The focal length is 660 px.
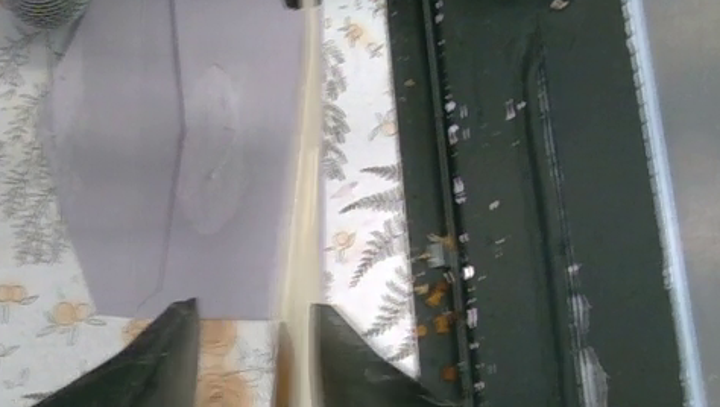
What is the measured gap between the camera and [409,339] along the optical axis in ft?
1.23

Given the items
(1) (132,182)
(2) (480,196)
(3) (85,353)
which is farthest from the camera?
(2) (480,196)

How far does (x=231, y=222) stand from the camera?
0.37 m

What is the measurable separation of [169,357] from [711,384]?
1.242ft

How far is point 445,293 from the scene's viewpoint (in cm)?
39.7

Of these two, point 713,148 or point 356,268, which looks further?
point 713,148

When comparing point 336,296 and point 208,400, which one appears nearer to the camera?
point 208,400

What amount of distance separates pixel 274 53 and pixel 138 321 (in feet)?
0.58

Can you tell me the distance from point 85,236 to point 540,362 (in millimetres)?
268

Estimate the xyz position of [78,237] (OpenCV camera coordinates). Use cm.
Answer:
(-16.0, 1.9, 35.1)

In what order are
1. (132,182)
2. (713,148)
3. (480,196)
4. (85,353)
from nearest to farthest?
(85,353), (132,182), (480,196), (713,148)

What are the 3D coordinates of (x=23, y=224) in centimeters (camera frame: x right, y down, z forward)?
(-19.1, 1.1, 34.8)

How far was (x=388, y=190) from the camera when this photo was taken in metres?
0.39

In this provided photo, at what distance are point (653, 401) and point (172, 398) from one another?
0.35m

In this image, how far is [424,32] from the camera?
432 millimetres

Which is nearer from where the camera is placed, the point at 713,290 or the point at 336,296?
the point at 336,296

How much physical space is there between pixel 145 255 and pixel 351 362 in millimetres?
274

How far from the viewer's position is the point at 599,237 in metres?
0.41

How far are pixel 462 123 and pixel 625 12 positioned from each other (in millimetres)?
129

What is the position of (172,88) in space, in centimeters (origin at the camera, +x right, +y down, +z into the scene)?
(-11.1, -6.8, 37.9)

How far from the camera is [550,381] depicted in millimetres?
383

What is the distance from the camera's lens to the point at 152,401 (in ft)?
0.30

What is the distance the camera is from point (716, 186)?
1.396 feet
